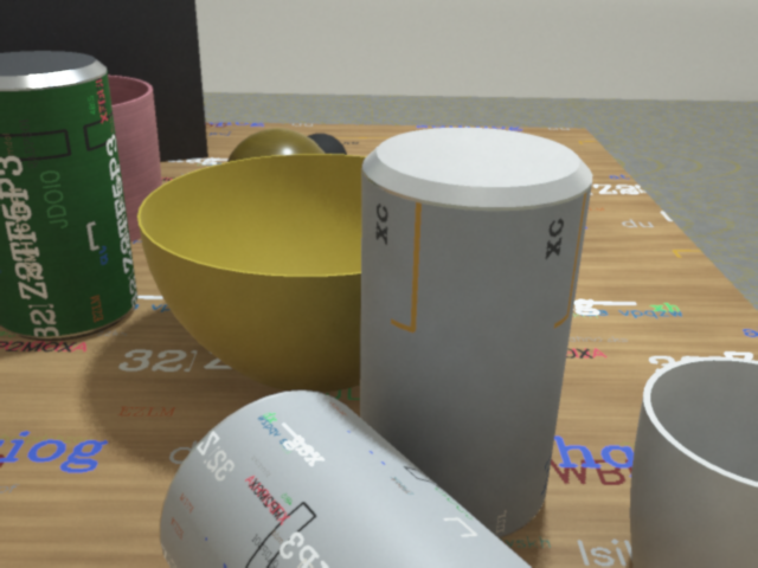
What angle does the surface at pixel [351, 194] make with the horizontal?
Approximately 77 degrees.
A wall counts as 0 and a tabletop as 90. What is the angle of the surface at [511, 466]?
Approximately 0 degrees.
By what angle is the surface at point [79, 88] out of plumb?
Approximately 2 degrees.
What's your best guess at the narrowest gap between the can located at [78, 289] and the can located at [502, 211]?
Approximately 6.0 inches.
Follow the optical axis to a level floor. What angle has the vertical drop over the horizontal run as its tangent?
Approximately 26 degrees.
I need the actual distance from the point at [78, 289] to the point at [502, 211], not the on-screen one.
Approximately 9.0 inches.
